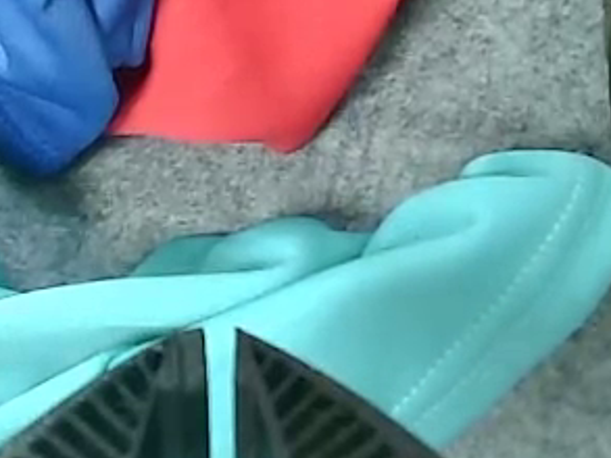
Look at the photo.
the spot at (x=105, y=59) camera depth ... 0.172 metres.
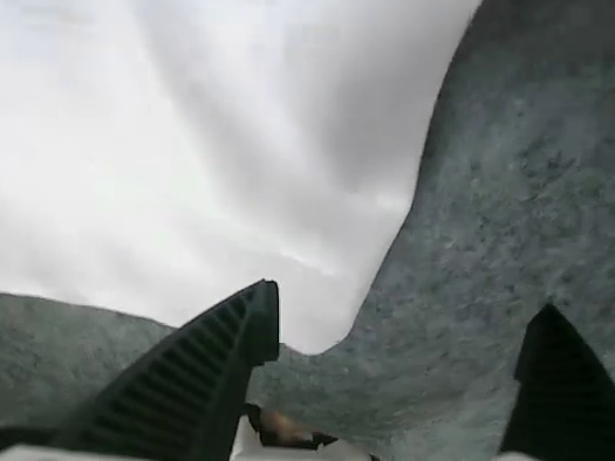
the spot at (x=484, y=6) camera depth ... 0.130 metres.
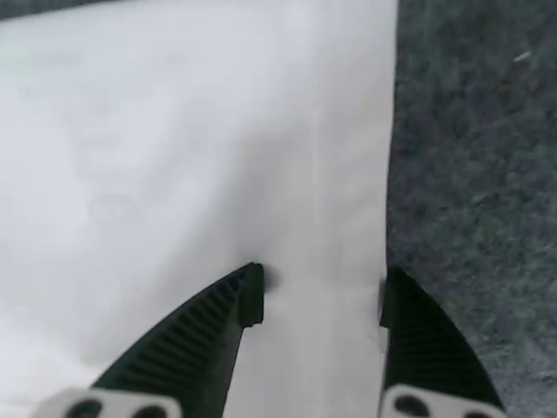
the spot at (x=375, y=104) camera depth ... 0.102 metres.
